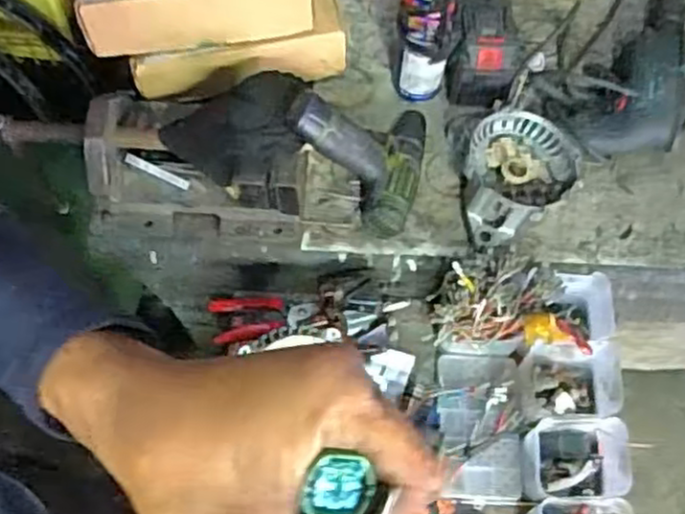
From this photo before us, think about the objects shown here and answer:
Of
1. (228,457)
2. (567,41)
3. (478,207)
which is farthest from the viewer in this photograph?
(567,41)

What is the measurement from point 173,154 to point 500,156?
16.10 inches

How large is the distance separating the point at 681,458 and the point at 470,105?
2.787 ft

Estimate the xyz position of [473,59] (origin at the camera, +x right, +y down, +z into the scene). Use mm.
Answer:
(165, -246, 912)

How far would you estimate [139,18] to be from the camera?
878 millimetres

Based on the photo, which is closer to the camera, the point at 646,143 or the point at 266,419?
the point at 266,419

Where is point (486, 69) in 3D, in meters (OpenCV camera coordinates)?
(0.183, -0.237, 0.921)

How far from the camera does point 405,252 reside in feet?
2.971

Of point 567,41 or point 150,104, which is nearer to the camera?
point 150,104

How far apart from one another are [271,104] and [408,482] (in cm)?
67.3

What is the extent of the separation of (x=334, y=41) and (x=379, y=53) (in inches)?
4.96

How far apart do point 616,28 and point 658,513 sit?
34.63 inches

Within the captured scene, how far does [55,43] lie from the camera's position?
1223 millimetres

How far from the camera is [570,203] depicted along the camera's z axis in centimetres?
94.2

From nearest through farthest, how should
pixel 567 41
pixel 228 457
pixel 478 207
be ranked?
pixel 228 457
pixel 478 207
pixel 567 41

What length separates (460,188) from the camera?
0.923 metres

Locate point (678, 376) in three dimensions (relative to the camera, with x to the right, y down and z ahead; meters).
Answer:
(0.699, 0.248, 1.451)

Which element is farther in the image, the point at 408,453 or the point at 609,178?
the point at 609,178

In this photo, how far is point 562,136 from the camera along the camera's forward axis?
918 millimetres

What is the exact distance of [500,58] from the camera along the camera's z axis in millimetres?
914

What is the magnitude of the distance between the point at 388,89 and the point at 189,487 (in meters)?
0.860

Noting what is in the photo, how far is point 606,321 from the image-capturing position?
2.929 ft

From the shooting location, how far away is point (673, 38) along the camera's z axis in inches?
39.01
